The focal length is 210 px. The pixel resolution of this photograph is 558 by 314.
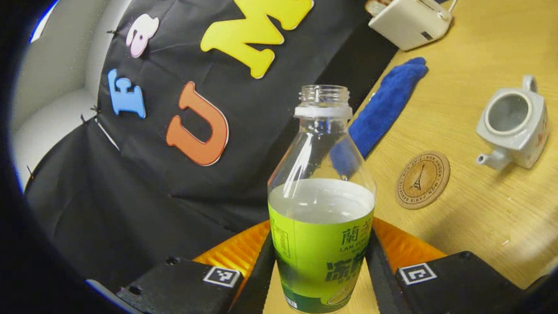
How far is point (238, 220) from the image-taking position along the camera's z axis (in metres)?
0.820

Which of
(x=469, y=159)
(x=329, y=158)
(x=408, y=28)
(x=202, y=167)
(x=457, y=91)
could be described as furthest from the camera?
(x=202, y=167)

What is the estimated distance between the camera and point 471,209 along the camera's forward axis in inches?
5.43

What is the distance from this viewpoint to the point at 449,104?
0.241 metres

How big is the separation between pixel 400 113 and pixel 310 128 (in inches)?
15.02

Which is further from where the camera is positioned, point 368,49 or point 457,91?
point 368,49

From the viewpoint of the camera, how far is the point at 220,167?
71.6 centimetres

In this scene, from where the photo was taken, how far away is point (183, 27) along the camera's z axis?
1.733 ft

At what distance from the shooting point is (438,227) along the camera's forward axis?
17.1 cm

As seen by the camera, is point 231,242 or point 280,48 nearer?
point 231,242

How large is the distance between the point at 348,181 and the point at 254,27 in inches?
24.75

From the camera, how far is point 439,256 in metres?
0.066

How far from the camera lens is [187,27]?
1.728 ft

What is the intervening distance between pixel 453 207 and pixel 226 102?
2.138 feet

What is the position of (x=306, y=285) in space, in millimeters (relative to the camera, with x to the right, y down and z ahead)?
(12, 93, 102)

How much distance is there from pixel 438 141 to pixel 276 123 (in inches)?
18.17

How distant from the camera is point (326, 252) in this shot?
0.090 meters

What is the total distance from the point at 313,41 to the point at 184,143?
0.613 m

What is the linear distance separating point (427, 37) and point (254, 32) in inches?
20.17

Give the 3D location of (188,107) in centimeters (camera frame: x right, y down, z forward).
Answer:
(-33.8, -18.9, 66.7)

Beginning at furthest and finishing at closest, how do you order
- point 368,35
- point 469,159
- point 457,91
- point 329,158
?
1. point 368,35
2. point 457,91
3. point 469,159
4. point 329,158

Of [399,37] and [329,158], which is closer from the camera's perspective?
[329,158]

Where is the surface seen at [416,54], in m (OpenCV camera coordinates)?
(0.379, -0.326, 0.398)
